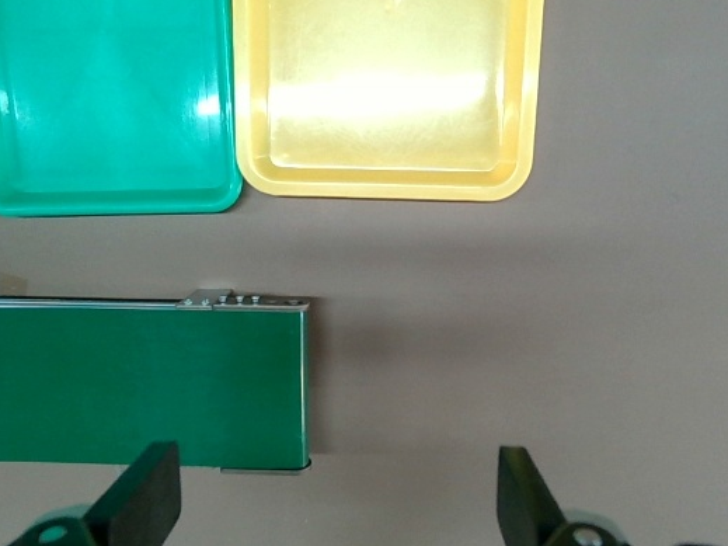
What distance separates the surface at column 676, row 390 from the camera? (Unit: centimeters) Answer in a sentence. The surface at column 676, row 390 sits 54.0 centimeters from the camera.
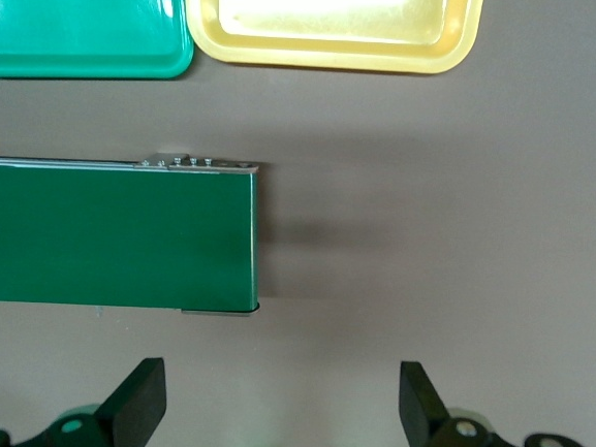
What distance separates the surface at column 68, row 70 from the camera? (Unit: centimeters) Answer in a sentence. The surface at column 68, row 70 sits 39.3 centimeters from the camera.
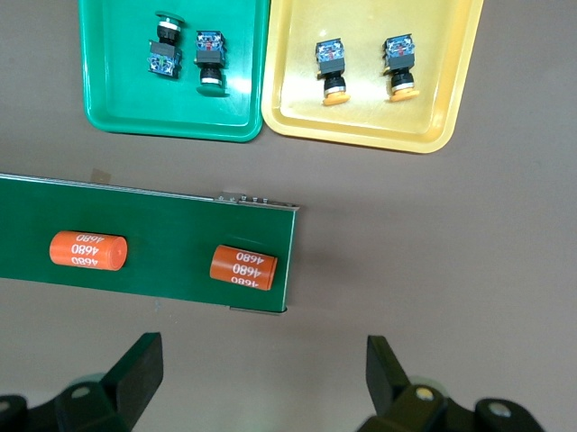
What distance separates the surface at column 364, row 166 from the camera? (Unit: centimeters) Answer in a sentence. The surface at column 364, row 166 sits 51.6 centimeters from the camera.
